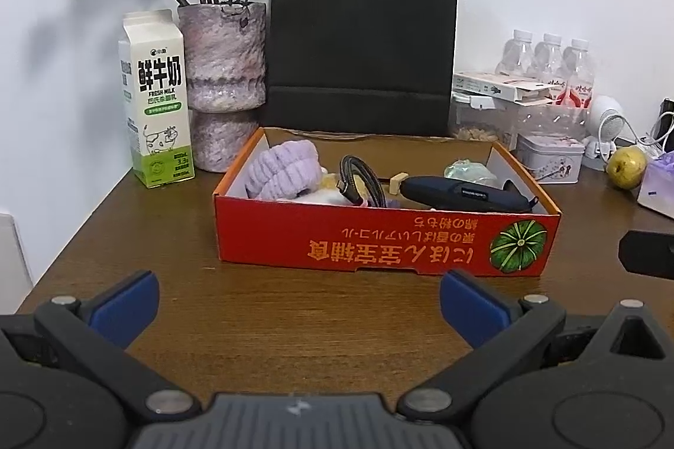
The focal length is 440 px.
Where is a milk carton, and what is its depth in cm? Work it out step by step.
Position in the image: (155, 102)
Endpoints: (125, 102), (187, 97)
Span in the image = √((187 - 125)² + (102 - 97)²) = 62 px
Physical span ≈ 8.2 cm
Distance from the camera = focal length · physical span / span in the image = 440 · 8.2 / 62 = 58.2 cm
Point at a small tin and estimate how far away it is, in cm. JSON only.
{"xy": [551, 158], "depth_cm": 59.6}
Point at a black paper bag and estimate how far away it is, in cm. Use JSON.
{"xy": [362, 43], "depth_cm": 57.1}
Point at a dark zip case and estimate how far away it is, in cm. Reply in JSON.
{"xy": [462, 194], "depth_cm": 41.7}
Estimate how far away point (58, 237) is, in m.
0.804
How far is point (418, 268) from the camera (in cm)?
39.4
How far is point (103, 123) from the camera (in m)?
0.721
